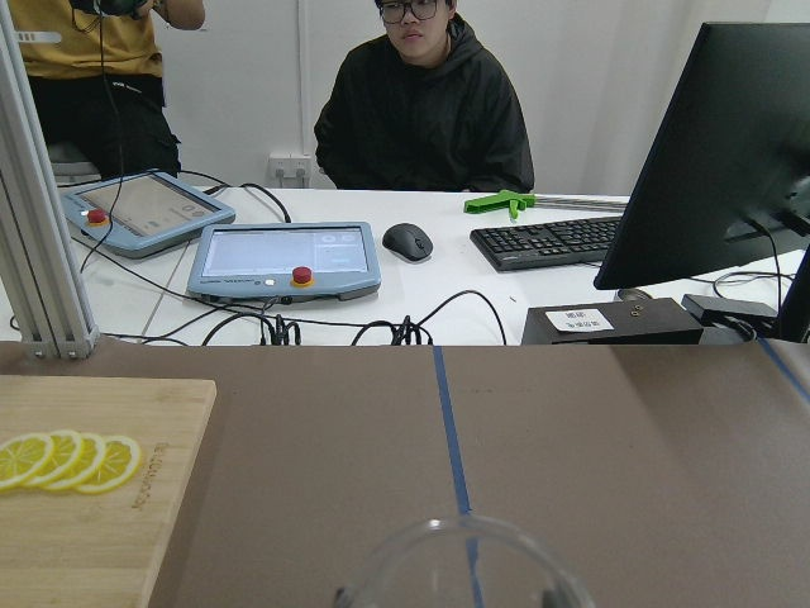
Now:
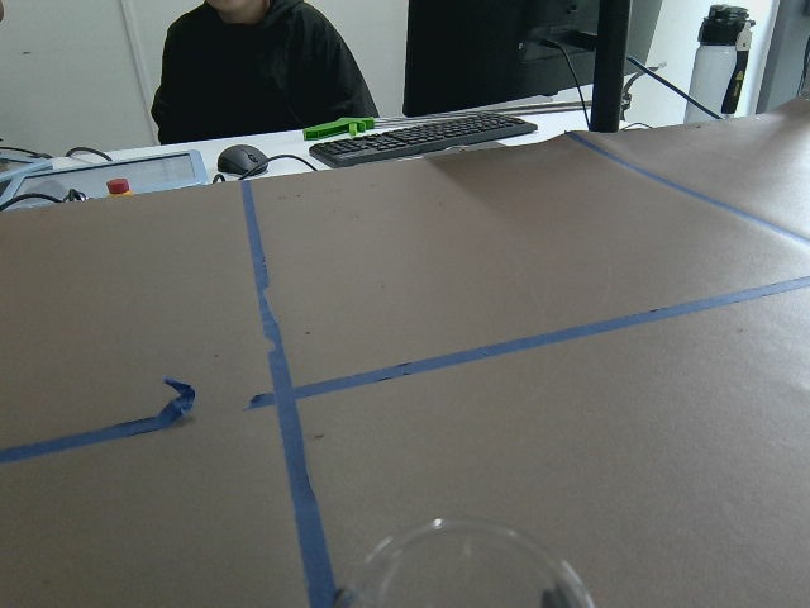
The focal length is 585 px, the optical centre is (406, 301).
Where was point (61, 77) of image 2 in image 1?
[229, 57]
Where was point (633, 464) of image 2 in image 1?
out of view
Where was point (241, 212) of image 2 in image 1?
[438, 406]
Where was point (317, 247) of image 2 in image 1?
[515, 495]
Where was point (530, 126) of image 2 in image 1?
hidden
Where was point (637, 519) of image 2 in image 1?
out of view
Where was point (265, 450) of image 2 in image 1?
out of view
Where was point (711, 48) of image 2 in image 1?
out of view
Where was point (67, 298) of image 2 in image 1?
[300, 521]
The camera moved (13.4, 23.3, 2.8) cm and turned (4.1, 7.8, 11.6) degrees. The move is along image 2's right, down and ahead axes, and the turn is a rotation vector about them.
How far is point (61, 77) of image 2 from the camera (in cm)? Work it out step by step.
Match in image 1: (229, 57)
Lens distortion: small
Without the rotation = (229, 57) rotated by (-4.1, -7.8, -11.6) degrees = (100, 142)
Parallax in y = 142 − 77 = 65 px
Pixels from centre = 142 − 301 = -159 px
Depth = (focal length × move down − pixels from centre × move ahead) ÷ parallax = (585 × 23.3 − (-159) × 2.8) ÷ 65 = (13630.5 − (-445.2)) ÷ 65 = 14075.7 ÷ 65 = 216.5 cm
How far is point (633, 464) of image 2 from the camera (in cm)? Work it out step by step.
Match in image 1: out of view, so can't triangulate
Depth by eye ≈ 25.6 cm
